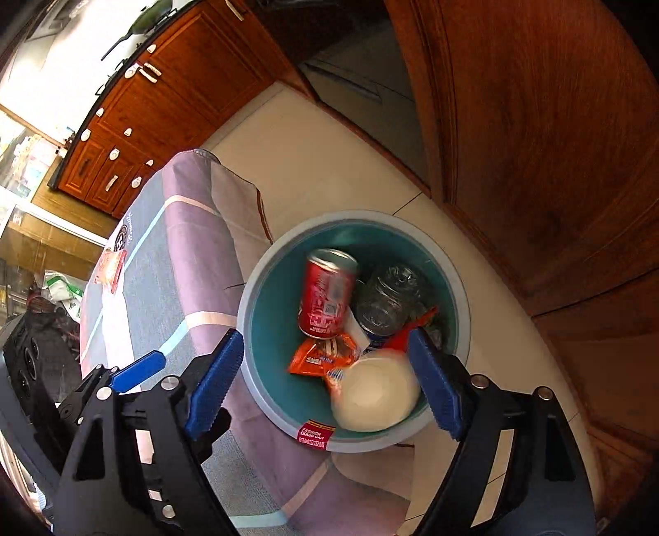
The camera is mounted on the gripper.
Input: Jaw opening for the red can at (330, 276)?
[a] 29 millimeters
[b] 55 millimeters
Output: b
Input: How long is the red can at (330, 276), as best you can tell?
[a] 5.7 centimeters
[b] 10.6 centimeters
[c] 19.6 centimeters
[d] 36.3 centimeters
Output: b
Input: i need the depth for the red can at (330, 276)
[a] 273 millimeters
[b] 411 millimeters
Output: a
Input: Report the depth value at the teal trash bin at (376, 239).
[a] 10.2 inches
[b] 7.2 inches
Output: a
